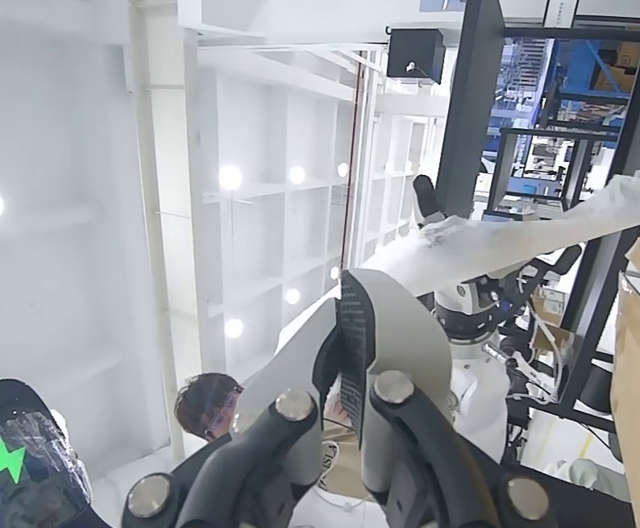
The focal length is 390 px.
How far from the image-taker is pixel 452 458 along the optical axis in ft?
0.219

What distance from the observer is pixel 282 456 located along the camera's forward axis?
0.246ft

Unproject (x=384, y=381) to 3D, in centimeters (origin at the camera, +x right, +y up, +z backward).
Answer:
(1.4, -2.6, -8.2)

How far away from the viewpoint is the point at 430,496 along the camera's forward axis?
0.065 meters

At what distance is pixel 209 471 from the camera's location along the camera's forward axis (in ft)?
0.229

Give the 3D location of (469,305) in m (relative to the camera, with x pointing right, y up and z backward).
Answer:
(0.138, -0.041, -0.353)

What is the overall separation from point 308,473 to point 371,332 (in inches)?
1.38

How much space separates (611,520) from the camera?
778mm

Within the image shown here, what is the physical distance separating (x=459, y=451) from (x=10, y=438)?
0.581 meters

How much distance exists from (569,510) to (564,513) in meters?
0.013

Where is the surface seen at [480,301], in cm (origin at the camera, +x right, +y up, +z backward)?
(14.6, -3.7, -34.8)

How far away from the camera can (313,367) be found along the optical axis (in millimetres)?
96

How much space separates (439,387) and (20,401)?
0.599 m

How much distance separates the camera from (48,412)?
52.5 centimetres

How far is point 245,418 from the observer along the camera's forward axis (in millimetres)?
84

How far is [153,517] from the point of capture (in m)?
0.067
